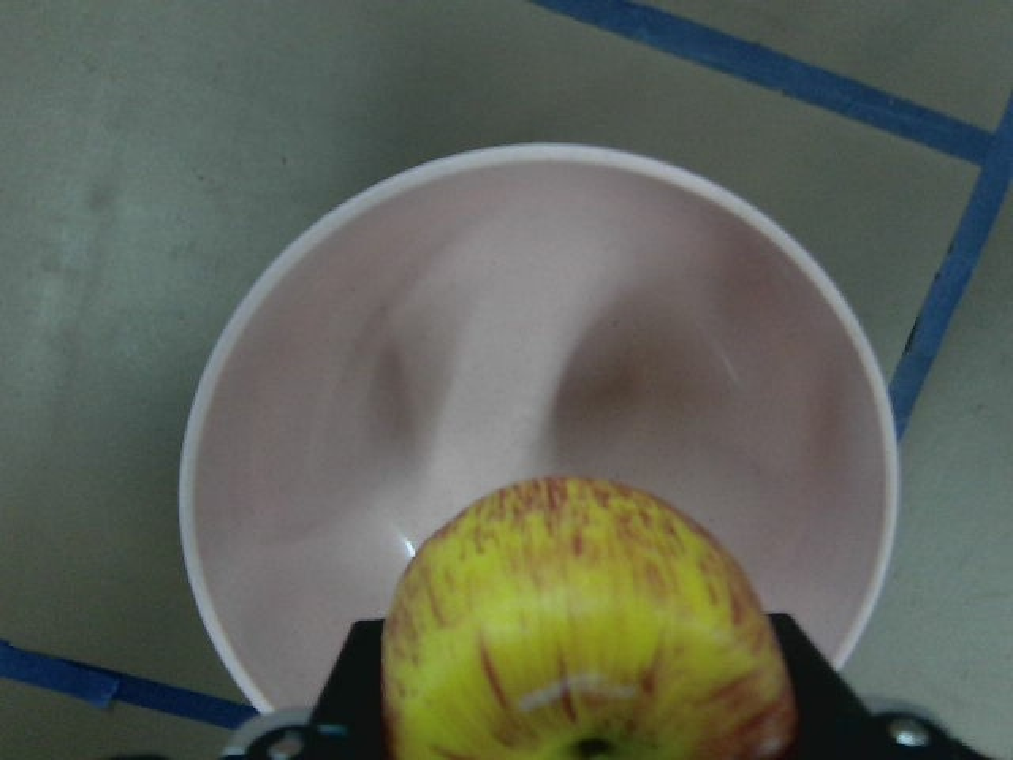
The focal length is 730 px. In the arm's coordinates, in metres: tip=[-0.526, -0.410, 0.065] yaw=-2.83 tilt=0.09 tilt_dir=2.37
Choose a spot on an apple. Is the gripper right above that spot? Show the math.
Apple: at (572, 621)
Where the gripper would land: (542, 529)
Offset right in the image ≈ -0.003 m
Offset up in the image ≈ 0.025 m (measured in the arm's xy plane; from this camera angle, the point appears below the landing spot)
Image right, in the arm's axes = (cos(yaw), sin(yaw)) = (cos(-2.83), sin(-2.83)) = (-0.952, -0.307)
Image up, in the arm's axes = (-sin(yaw), cos(yaw)) = (0.307, -0.952)
Move = offset right · image right + offset up · image up = -0.003 · (-0.952, -0.307) + 0.025 · (0.307, -0.952) = (0.011, -0.023) m
New position = tip + move = (-0.526, -0.410) + (0.011, -0.023) = (-0.515, -0.433) m
Distance to move = √(0.011² + (-0.023)²) = 0.025 m
Lined up (within 0.02 m)? 0.025 ≥ 0.02, so no
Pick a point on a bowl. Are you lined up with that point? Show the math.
Bowl: at (515, 312)
Where the gripper would land: (542, 529)
Offset right in the image ≈ -0.008 m
Offset up in the image ≈ 0.068 m
Image right, in the arm's axes = (cos(yaw), sin(yaw)) = (cos(-2.83), sin(-2.83)) = (-0.952, -0.307)
Image up, in the arm's axes = (-sin(yaw), cos(yaw)) = (0.307, -0.952)
Move = offset right · image right + offset up · image up = -0.008 · (-0.952, -0.307) + 0.068 · (0.307, -0.952) = (0.028, -0.062) m
New position = tip + move = (-0.526, -0.410) + (0.028, -0.062) = (-0.498, -0.472) m
Distance to move = √(0.028² + (-0.062)²) = 0.068 m
Lined up (within 0.02 m)? 0.068 ≥ 0.02, so no
